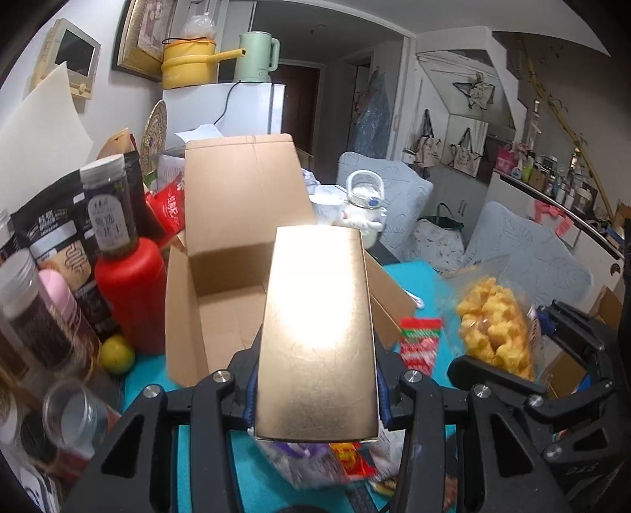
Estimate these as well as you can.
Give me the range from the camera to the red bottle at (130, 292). 8.6 in
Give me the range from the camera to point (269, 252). 15.7 in
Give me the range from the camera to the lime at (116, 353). 9.1 in
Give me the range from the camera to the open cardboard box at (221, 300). 15.2 in
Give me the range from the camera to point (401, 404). 2.6 in
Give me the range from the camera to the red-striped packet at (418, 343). 10.1 in
